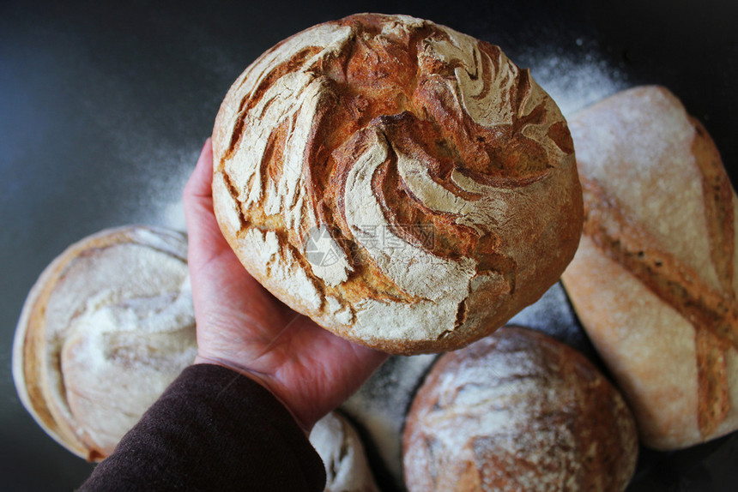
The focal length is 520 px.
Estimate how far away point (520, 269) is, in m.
0.317
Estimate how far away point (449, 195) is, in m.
0.294
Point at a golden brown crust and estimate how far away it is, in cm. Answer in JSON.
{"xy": [396, 182], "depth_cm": 29.4}
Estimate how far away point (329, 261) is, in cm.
30.3
